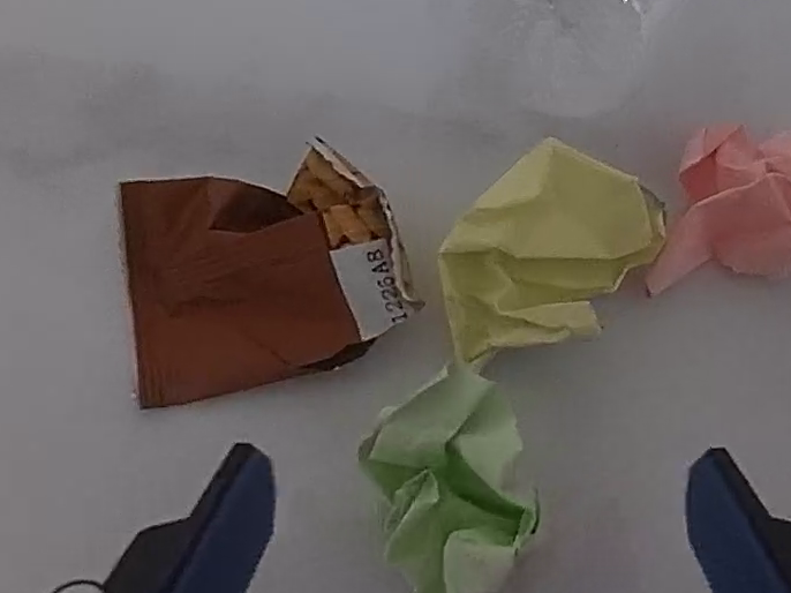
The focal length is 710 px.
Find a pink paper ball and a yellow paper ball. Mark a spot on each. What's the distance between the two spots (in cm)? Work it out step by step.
Pink paper ball: at (755, 214), depth ≈ 15.4 cm
Yellow paper ball: at (549, 248), depth ≈ 14.6 cm
Offset in the image plane ≈ 5.0 cm
Depth offset = 15.4 - 14.6 = 0.8 cm
Straight-line distance = √(offset in the image plane² + depth offset²) = √(5.0² + 0.8²) = 5.1 cm
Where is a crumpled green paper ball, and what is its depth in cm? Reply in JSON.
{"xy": [456, 501], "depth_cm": 12.2}
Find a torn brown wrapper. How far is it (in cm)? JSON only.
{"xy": [249, 289], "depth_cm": 14.5}
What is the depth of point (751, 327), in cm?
16.4
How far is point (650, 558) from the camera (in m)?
0.142
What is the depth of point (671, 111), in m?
0.188
